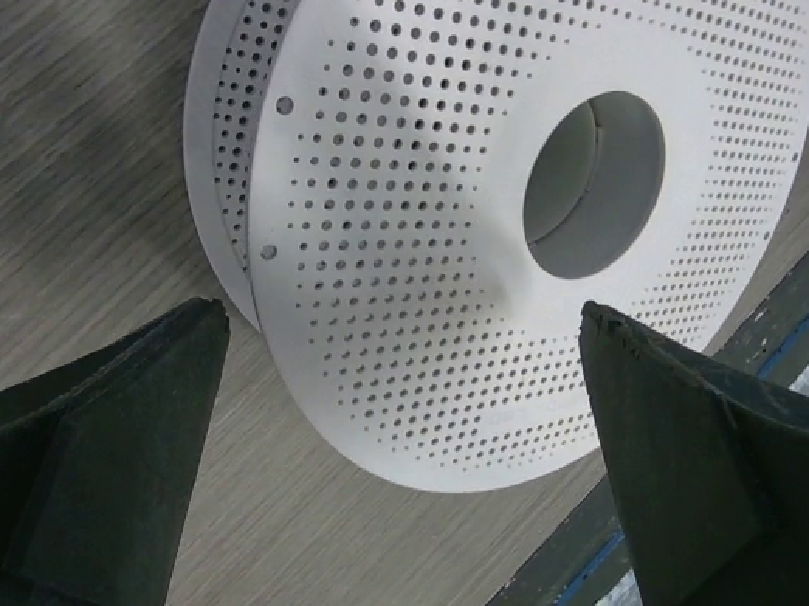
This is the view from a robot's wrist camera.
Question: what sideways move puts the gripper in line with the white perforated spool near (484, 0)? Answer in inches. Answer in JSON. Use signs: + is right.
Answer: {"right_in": 0.7}

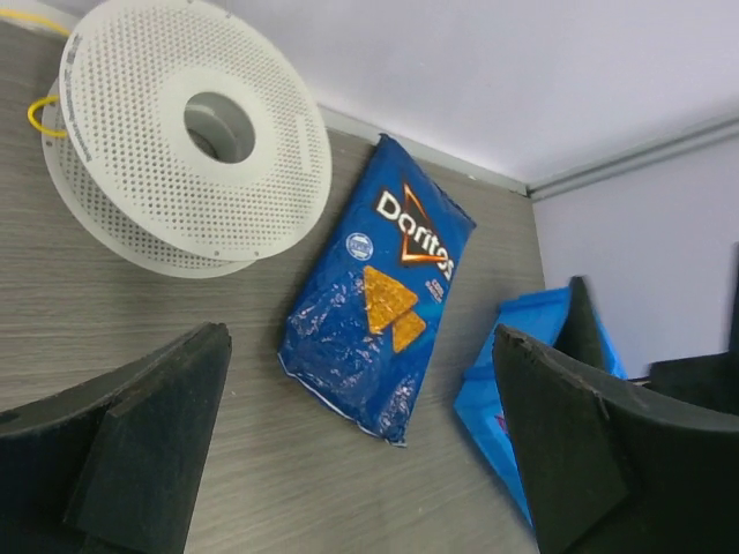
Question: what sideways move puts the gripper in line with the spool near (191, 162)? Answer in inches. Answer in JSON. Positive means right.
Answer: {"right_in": -4.6}

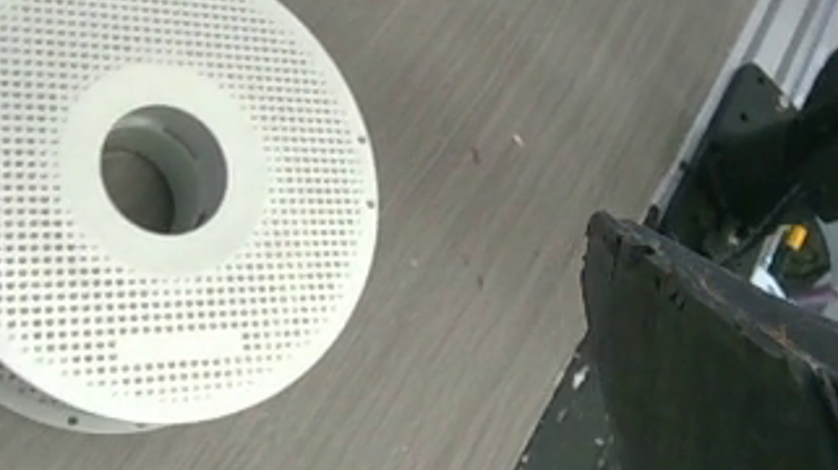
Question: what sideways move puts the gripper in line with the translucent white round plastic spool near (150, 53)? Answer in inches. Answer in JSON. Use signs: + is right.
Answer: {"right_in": -2.3}

